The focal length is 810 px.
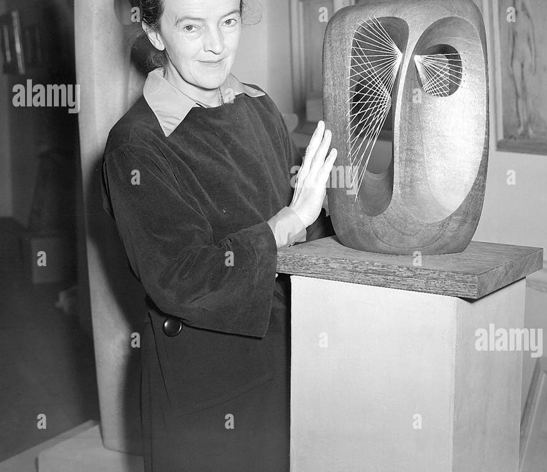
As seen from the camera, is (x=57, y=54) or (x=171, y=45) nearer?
(x=171, y=45)

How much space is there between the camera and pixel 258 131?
1518 millimetres

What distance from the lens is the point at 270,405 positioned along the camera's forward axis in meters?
1.51

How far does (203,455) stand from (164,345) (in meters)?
0.22

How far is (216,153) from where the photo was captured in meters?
1.43

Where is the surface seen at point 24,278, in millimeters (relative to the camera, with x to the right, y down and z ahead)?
(-899, 154, 3007)

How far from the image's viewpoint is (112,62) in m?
1.97

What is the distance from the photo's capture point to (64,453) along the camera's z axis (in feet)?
7.25

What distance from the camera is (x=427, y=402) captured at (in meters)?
1.15

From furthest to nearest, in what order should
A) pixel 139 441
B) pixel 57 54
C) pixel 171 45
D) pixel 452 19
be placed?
pixel 57 54, pixel 139 441, pixel 171 45, pixel 452 19

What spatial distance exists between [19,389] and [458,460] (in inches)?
80.0

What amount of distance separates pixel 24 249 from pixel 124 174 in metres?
1.86

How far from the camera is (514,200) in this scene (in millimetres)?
2335

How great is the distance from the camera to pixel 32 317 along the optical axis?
116 inches

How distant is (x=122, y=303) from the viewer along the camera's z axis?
6.97 ft

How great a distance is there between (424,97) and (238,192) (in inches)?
15.5

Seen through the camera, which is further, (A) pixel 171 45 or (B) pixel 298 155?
(B) pixel 298 155

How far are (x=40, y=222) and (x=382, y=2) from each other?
2.26 m

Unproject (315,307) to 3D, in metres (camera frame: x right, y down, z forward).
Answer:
(0.06, 0.11, 1.24)

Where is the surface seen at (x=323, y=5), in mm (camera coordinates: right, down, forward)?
(168, -781, 2717)

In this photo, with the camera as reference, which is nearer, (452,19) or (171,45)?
(452,19)

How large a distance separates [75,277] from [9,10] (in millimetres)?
1019

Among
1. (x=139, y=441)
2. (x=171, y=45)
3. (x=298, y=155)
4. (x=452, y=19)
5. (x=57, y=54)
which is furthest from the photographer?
(x=57, y=54)
